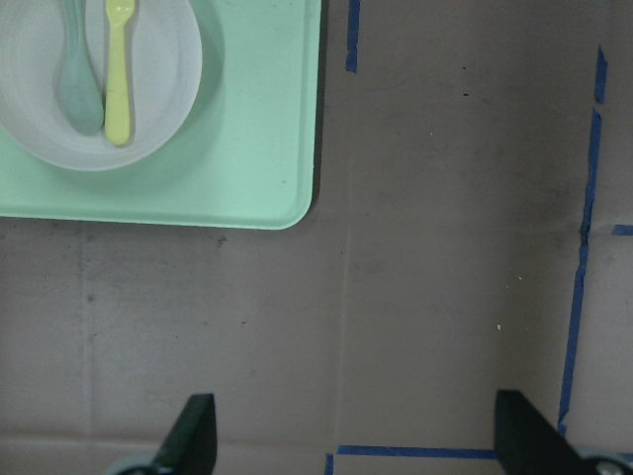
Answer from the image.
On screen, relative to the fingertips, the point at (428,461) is lower.
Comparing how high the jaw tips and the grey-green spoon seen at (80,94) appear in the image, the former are lower.
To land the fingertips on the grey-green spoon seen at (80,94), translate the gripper 9 inches to the left, 6 inches up and 11 inches forward.
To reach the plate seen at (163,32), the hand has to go left.
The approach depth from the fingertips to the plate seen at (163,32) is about 11 inches.
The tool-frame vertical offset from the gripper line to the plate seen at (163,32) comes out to 9 inches up.
